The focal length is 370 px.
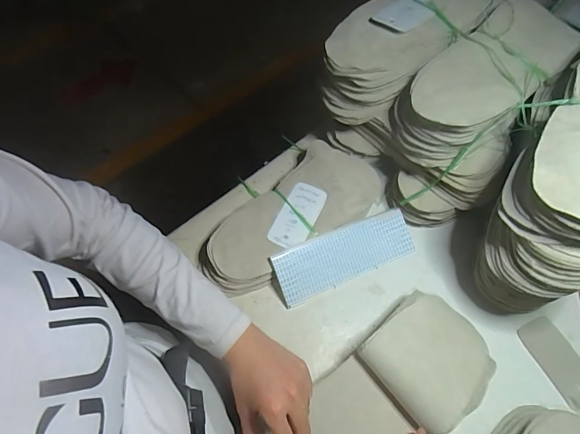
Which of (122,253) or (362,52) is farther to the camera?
(362,52)

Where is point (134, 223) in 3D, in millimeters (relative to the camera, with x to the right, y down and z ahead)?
(-168, 7, 400)

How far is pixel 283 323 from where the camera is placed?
0.482 m

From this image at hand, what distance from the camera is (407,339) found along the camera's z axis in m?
0.407

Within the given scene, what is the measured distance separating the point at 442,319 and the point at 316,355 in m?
0.157

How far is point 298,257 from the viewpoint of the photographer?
49.1cm

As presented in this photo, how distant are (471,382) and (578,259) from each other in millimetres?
163

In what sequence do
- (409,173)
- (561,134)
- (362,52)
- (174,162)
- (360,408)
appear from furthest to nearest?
(174,162)
(409,173)
(362,52)
(360,408)
(561,134)

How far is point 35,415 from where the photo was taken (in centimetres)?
16.8

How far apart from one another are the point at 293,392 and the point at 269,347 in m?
0.055

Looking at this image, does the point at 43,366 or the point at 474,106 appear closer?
the point at 43,366

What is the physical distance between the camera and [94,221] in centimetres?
36.6

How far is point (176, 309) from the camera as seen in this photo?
1.248ft

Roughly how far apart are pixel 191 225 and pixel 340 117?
269 mm

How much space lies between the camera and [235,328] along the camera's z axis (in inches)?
15.13

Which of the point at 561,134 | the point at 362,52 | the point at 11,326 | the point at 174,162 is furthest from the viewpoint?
the point at 174,162

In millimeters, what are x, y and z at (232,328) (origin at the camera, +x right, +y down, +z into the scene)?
(-60, 115, 383)

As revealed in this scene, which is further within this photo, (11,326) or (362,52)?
(362,52)

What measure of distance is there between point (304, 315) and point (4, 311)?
0.359 metres

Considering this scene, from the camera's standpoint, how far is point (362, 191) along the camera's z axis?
54.5cm

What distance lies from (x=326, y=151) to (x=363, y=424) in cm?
35.6

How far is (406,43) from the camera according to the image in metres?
0.452

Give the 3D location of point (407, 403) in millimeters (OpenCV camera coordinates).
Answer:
(121, 193, 381)
